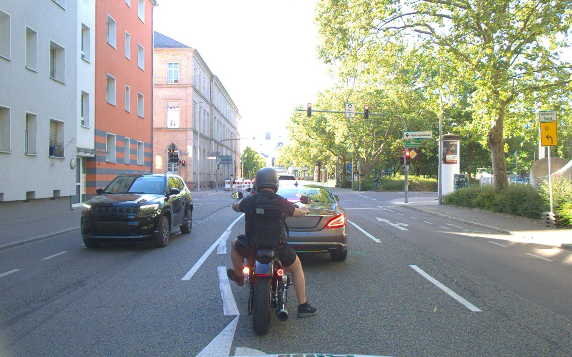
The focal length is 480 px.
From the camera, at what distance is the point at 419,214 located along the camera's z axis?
21537 mm

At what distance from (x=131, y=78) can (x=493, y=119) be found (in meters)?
19.0

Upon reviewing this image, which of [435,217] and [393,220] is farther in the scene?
[435,217]

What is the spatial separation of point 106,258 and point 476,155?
54432 mm

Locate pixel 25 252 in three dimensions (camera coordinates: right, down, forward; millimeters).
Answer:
(-5693, 1575, 10312)

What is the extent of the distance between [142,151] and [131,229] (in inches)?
781

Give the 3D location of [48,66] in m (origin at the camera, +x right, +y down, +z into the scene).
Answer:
(-8.70, -3.73, 17.30)

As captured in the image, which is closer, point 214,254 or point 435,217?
point 214,254

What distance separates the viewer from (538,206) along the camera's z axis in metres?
16.5

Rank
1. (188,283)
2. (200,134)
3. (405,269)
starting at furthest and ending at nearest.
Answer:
(200,134) > (405,269) > (188,283)

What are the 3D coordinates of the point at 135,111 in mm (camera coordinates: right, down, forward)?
(-8904, -3508, 27577)

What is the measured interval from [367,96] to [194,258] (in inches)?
1666

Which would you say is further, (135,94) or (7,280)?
(135,94)

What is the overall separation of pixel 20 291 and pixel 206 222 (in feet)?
31.7

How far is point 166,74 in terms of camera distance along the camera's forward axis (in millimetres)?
48118

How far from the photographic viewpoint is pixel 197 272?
7849 millimetres

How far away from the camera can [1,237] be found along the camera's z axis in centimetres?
1192

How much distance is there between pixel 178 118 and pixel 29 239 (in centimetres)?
3789

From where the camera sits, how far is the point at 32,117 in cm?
1652

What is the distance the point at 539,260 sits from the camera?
9.32 m

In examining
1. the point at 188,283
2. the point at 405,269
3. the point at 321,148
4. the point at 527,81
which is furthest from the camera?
the point at 321,148

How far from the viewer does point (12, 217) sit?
1529 cm

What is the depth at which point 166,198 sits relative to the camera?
11201 millimetres
